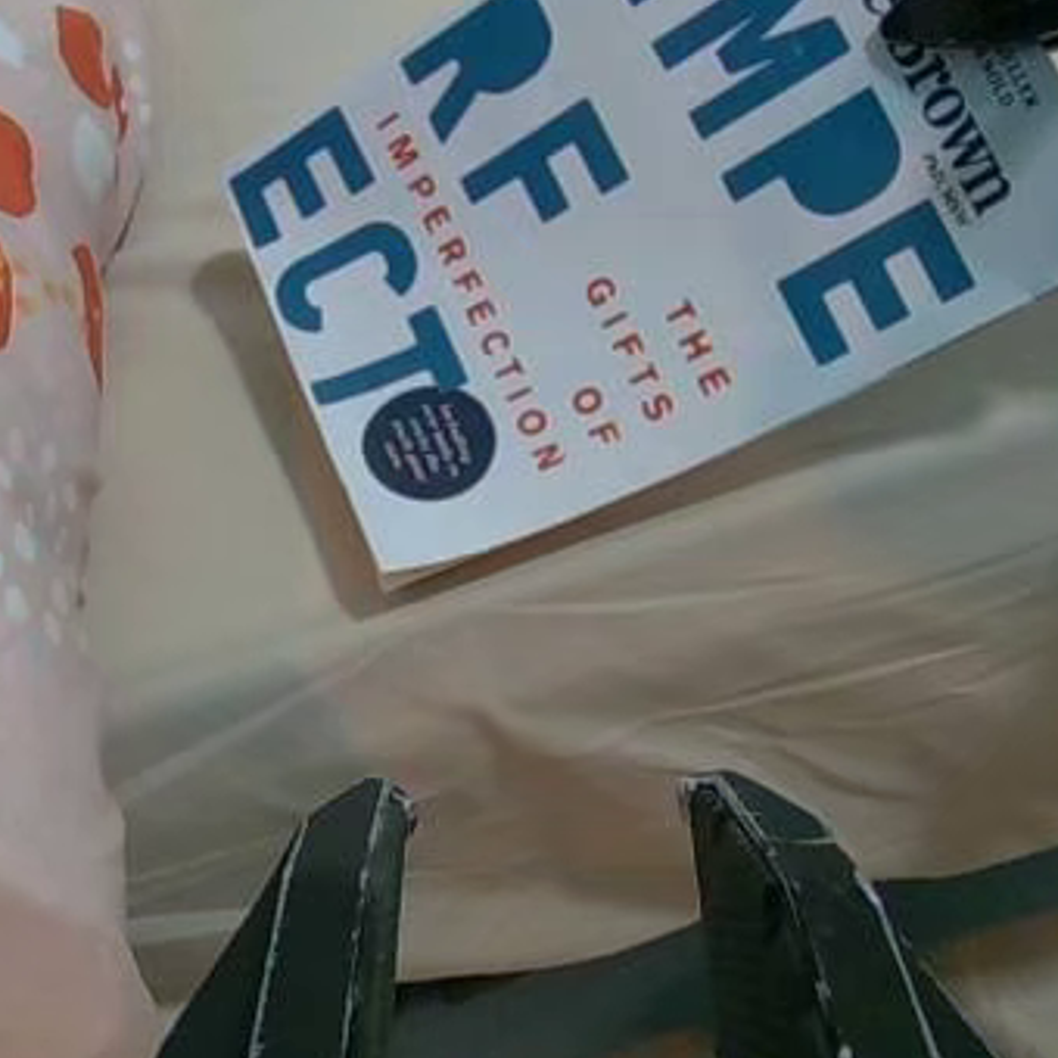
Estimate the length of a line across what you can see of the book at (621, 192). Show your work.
True span: about 17.9 cm
Endpoints: (290, 358), (914, 46)
Apparent span = sqrt((914 - 290)^2 + (358 - 46)^2) = 698 px
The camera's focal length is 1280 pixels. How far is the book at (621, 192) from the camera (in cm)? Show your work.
Distance from the camera = focal length * true span / apparent span = 1280 * 17.9 / 698 = 32.8 cm
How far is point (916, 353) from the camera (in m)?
0.314
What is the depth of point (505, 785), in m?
0.373
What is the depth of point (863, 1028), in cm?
7.7
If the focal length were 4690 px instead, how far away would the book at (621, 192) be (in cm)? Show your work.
Distance from the camera = focal length * true span / apparent span = 4690 * 17.9 / 698 = 120.3 cm
